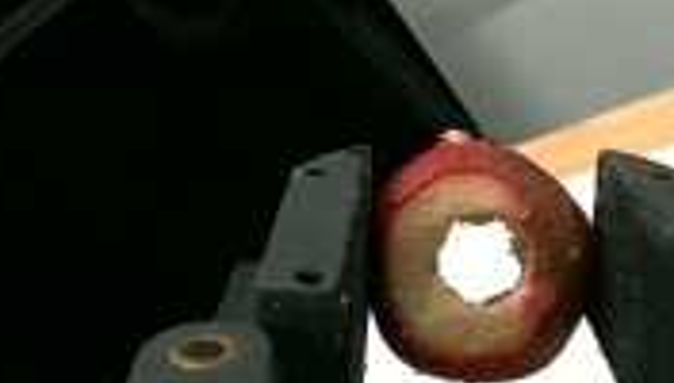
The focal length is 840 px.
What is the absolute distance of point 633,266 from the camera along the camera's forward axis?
0.296ft

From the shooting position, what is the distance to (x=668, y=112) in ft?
1.636

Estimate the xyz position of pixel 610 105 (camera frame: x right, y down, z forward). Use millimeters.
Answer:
(616, -193, 1814)

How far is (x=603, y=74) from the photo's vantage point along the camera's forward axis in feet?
5.839

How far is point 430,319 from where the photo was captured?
0.100 metres

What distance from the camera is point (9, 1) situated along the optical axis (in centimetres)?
148.9

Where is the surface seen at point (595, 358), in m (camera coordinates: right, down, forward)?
(0.113, 0.073, 0.354)

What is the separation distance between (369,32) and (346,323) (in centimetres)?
168.9

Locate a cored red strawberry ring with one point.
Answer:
[480, 262]

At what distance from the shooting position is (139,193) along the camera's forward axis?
1.586 m

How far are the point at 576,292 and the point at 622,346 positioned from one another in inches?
0.45

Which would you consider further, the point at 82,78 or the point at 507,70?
the point at 507,70

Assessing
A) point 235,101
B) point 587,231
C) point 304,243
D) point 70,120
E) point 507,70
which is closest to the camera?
point 304,243

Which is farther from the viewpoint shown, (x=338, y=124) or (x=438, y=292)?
(x=338, y=124)

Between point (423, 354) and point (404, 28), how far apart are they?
5.711 feet

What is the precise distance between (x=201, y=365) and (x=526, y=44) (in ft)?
6.071

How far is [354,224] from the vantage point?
0.092m

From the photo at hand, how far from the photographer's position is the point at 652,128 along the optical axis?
1.631ft
